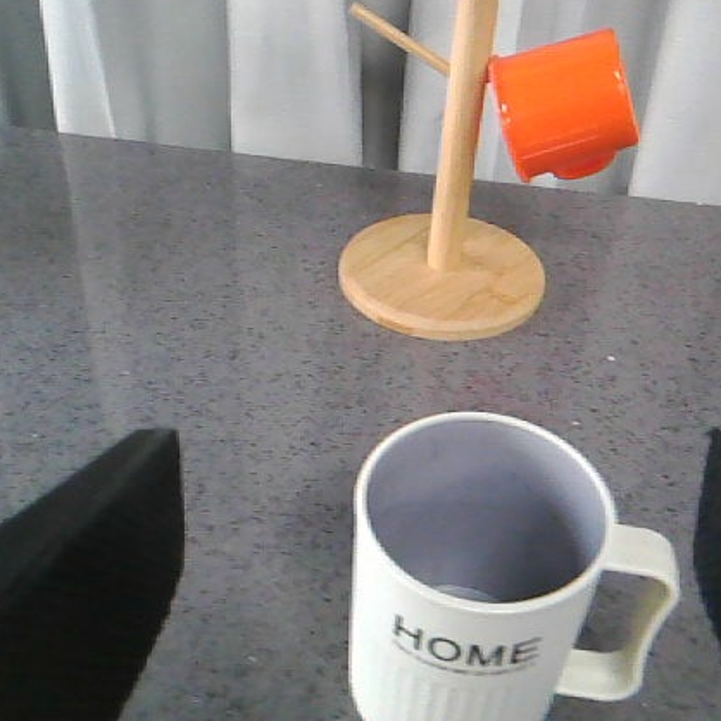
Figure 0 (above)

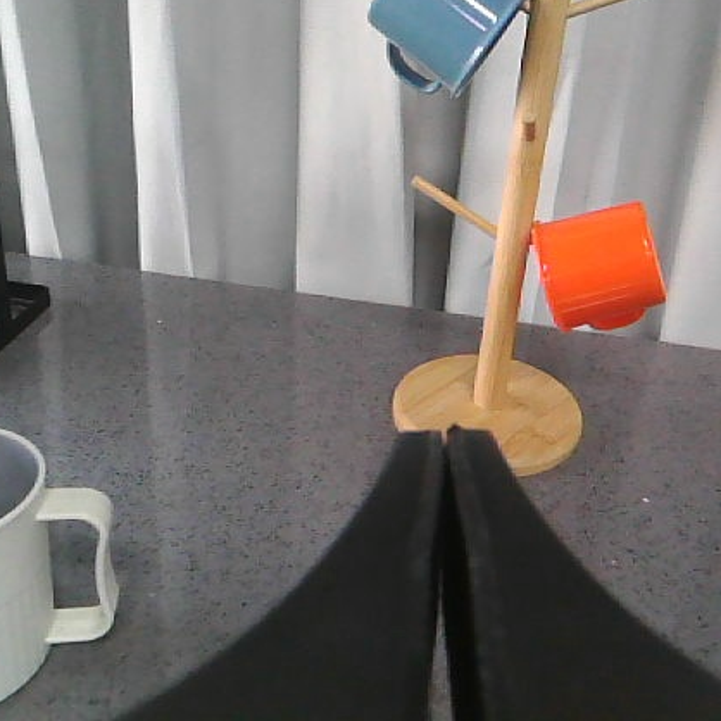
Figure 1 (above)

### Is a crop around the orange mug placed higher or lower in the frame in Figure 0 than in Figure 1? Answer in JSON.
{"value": "higher"}

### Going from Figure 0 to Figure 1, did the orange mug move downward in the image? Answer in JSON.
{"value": "yes"}

